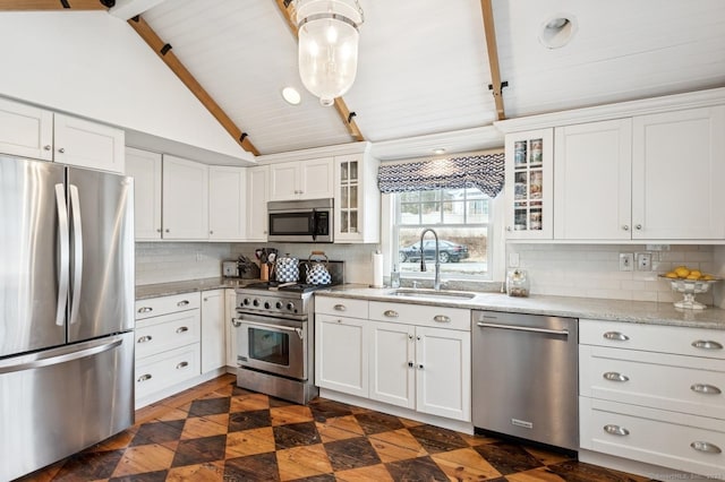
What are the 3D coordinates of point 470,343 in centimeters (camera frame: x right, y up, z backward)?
(75, -71, -254)

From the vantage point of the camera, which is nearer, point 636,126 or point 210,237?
point 636,126

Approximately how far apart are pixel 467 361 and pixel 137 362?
2.51 m

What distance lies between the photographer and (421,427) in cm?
270

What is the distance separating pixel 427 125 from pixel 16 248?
2.83m

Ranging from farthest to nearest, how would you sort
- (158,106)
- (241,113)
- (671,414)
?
(241,113) > (158,106) > (671,414)

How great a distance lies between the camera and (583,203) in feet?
8.24

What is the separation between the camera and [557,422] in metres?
2.28

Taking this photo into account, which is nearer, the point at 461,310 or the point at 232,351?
the point at 461,310

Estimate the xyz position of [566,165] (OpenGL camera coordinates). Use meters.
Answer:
(1.44, 0.53, -2.55)

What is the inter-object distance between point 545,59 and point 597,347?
6.01ft

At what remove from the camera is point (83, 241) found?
2223 millimetres

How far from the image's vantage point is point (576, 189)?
2.53m

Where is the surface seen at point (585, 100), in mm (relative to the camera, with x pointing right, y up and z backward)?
(1527, 968, -2494)

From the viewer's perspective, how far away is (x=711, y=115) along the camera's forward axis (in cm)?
220

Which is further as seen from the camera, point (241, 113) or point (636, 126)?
point (241, 113)

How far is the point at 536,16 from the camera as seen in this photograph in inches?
83.6

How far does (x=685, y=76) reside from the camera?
7.26 ft

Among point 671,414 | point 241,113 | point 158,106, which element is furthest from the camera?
point 241,113

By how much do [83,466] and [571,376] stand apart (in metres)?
3.03

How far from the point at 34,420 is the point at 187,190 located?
7.20 feet

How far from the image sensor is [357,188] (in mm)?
3424

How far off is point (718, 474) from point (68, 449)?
3.66 meters
